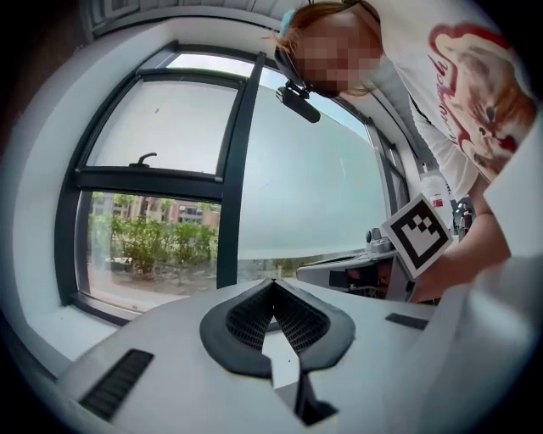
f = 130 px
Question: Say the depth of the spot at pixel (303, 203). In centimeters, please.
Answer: 73.8 cm.

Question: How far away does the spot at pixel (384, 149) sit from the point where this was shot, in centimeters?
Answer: 133.8 cm.

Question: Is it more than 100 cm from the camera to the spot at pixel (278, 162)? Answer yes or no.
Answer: No.

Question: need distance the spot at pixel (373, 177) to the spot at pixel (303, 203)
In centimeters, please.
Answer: 111.4 cm.

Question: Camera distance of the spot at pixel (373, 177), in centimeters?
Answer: 119.0 cm.

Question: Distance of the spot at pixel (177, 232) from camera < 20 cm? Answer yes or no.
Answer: No.

